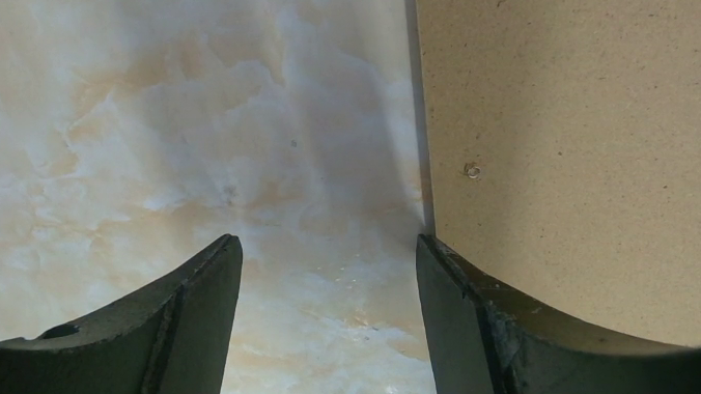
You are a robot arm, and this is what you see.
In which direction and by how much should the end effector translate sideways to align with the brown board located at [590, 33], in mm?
right: 68mm
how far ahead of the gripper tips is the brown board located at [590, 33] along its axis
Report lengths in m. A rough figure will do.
0.02m
